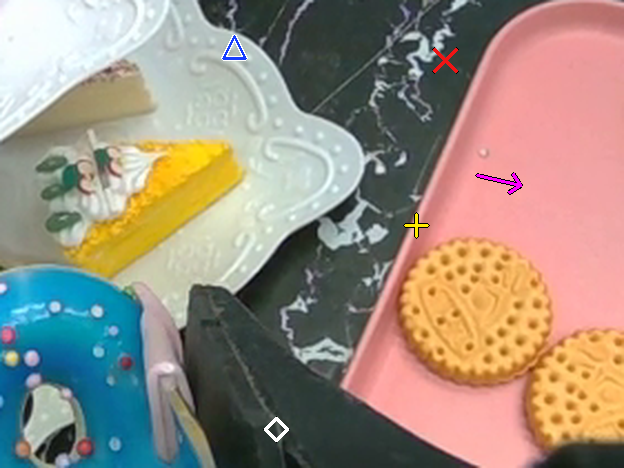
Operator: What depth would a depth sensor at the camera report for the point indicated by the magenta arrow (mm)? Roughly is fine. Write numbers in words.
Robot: three hundred sixty-two millimetres
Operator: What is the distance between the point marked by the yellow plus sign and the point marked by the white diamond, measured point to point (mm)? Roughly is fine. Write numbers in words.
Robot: two hundred sixty-four millimetres
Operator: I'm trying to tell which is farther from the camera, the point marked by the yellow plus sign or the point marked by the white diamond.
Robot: the point marked by the yellow plus sign
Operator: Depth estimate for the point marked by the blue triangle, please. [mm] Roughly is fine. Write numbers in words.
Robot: three hundred eighty millimetres
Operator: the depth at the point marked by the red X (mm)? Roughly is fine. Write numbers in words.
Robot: three hundred eighty-seven millimetres
